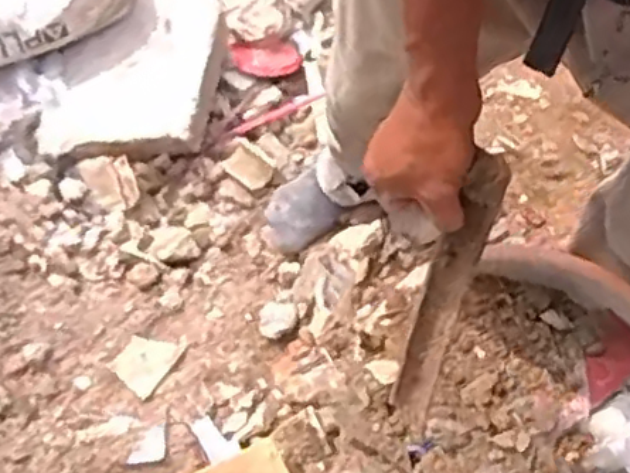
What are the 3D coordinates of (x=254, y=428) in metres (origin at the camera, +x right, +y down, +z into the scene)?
(-0.075, 0.246, 1.076)

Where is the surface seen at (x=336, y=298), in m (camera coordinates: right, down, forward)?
(0.032, 0.085, 1.149)

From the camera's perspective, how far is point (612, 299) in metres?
0.981

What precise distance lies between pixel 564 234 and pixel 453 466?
16.05 inches

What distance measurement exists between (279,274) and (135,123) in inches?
11.14

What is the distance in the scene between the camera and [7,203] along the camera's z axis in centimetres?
117.6

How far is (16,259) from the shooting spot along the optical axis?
45.16 inches

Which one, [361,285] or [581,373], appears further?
[361,285]

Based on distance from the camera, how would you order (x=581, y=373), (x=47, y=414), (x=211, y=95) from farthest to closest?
(x=211, y=95), (x=47, y=414), (x=581, y=373)

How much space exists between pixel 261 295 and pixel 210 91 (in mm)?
306

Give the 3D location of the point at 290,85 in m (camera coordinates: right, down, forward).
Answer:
(-0.031, -0.229, 1.307)

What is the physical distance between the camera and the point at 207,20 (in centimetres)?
126.8

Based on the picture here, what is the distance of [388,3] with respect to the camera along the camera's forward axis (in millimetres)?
656

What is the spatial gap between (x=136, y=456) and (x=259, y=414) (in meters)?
0.163

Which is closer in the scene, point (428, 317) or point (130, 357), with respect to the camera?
point (428, 317)

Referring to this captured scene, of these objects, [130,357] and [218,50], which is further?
[218,50]

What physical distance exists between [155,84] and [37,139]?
171 millimetres

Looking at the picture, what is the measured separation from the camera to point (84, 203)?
3.977 feet

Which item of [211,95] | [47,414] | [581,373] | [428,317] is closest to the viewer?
[428,317]

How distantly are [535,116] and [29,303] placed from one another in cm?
77.4

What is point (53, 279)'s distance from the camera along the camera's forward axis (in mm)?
1149

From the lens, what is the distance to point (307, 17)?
1345mm

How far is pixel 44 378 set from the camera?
44.09 inches
